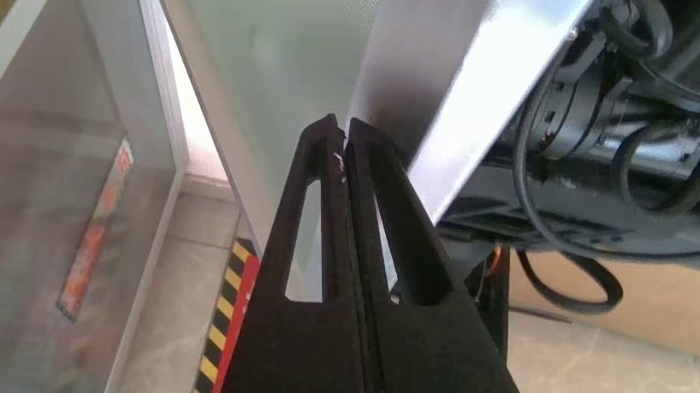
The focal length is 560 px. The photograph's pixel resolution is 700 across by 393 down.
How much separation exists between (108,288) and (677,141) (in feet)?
2.782

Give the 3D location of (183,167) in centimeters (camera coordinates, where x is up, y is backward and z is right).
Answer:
(6.4, -118.7, -36.6)

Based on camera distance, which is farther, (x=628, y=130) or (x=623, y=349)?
(x=623, y=349)

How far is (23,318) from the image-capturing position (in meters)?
0.588

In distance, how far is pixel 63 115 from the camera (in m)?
0.595

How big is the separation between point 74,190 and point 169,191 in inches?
19.47

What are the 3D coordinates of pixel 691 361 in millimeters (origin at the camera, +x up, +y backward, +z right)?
(-407, -1489, 839)

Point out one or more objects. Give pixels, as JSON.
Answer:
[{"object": "door", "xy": [497, 8]}]

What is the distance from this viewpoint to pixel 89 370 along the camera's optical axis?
0.871 meters

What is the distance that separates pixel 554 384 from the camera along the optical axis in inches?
52.39

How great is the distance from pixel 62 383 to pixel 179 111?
516 millimetres

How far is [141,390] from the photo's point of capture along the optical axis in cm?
117.0

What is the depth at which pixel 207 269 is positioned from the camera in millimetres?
1310

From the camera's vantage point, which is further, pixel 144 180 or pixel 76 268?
pixel 144 180

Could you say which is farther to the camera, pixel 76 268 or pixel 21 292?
pixel 76 268

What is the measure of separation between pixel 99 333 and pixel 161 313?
34.6 centimetres

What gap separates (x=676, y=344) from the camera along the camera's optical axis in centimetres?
147.5

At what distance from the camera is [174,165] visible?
1158 millimetres
